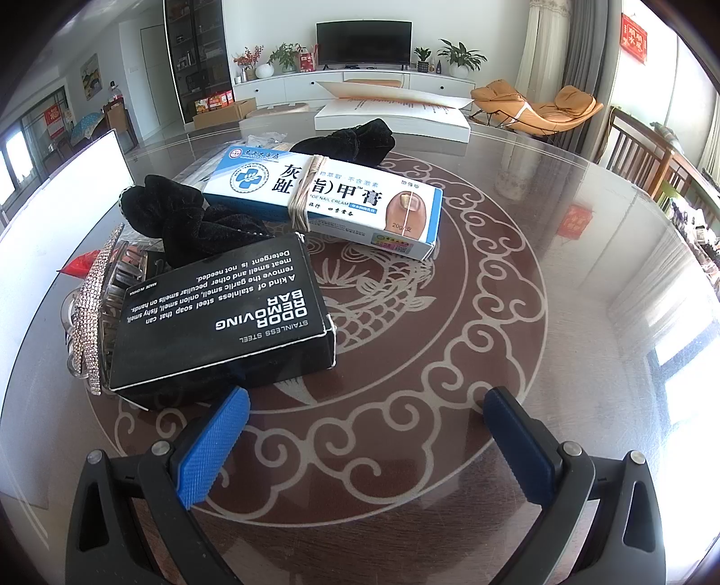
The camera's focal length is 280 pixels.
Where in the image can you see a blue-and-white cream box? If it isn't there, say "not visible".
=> x=333, y=203
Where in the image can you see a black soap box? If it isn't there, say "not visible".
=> x=221, y=315
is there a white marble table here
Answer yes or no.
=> No
